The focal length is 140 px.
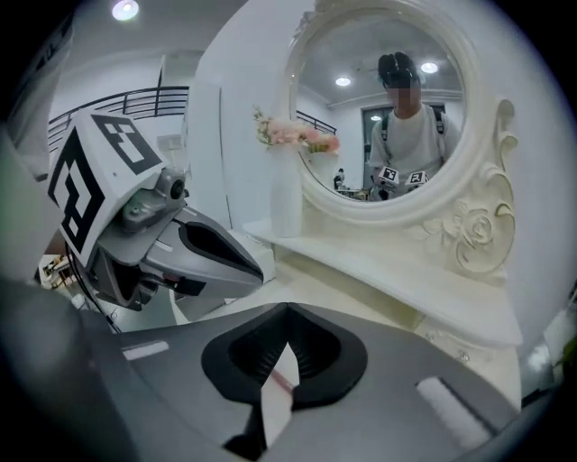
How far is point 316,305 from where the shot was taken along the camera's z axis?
0.26 metres

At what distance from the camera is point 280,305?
0.10 m

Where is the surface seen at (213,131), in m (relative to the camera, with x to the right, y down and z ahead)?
(-0.540, -0.759, 0.791)

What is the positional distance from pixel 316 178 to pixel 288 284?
30.5 cm

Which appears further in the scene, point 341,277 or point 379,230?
point 341,277

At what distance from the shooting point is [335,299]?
0.879 feet

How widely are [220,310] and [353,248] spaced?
323 mm

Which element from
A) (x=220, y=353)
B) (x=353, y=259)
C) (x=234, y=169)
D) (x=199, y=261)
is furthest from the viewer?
(x=234, y=169)

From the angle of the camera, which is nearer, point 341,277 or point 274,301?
point 274,301

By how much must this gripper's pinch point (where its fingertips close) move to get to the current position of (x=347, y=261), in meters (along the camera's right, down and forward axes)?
(0.124, -0.001, 0.139)

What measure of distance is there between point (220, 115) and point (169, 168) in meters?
1.18

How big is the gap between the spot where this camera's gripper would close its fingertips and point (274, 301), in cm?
19.5

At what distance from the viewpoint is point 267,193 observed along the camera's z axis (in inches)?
23.91

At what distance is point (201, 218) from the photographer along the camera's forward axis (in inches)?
5.38

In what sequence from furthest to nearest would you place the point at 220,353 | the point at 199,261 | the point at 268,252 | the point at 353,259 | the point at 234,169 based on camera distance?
the point at 234,169 → the point at 268,252 → the point at 353,259 → the point at 199,261 → the point at 220,353

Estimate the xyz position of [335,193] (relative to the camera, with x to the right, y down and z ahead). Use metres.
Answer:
(0.130, -0.108, 0.340)

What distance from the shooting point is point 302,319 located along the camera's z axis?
8.2 centimetres

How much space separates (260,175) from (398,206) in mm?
571

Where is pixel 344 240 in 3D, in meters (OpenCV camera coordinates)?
(0.148, 0.016, 0.329)

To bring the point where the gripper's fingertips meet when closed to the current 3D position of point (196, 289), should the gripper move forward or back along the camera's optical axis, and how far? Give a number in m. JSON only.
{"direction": "back", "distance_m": 0.020}

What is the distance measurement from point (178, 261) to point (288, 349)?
0.21 metres

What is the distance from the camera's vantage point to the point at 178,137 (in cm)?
210.3

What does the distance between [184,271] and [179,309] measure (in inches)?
8.47

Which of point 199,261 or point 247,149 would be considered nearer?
point 199,261

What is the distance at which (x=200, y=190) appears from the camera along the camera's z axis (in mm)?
866

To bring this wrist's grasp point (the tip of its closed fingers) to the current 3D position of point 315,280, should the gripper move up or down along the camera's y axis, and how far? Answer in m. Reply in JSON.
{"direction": "down", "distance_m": 0.063}

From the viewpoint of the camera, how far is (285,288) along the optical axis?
31.4 centimetres
